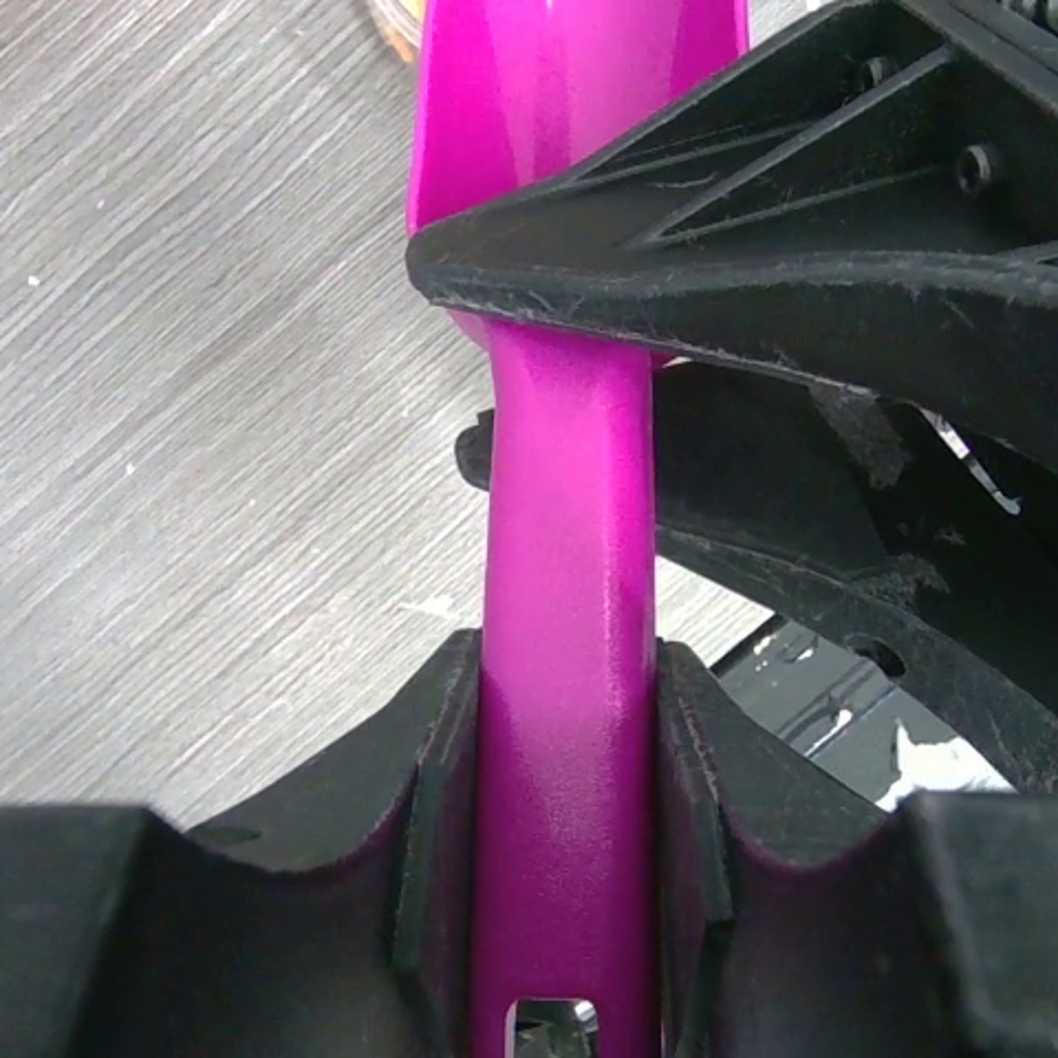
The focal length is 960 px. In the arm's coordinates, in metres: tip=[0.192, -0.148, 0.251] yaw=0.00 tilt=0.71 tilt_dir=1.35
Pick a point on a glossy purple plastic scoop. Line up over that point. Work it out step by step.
Glossy purple plastic scoop: at (545, 71)
Where the gripper would land: (565, 649)
Error right in the image ≈ 0.000 m
Error up in the image ≈ 0.089 m
Image right, in the arm's axes = (cos(yaw), sin(yaw)) = (cos(0.00), sin(0.00)) = (1.000, 0.000)
Image up, in the arm's axes = (-sin(yaw), cos(yaw)) = (0.000, 1.000)
Move = error right * image right + error up * image up = 0.000 * (1.000, 0.000) + 0.089 * (0.000, 1.000) = (0.000, 0.089) m
Goal = tip + move = (0.192, -0.148) + (0.000, 0.089) = (0.192, -0.059) m
Length of the move = sqrt(0.000^2 + 0.089^2) = 0.089 m
Lined up to begin with (within 0.02 m)? 0.089 >= 0.02, so no
